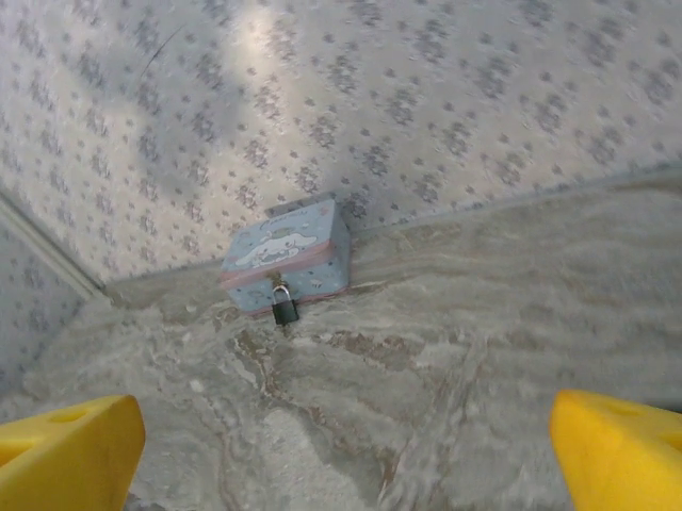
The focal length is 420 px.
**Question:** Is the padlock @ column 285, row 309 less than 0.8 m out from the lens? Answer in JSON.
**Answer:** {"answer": true}

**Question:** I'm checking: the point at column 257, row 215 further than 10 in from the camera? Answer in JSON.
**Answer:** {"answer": true}

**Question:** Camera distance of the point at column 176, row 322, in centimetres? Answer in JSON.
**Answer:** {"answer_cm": 68.3}

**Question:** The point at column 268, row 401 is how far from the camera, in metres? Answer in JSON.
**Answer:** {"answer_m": 0.478}

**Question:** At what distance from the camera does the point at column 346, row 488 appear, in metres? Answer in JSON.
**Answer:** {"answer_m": 0.367}

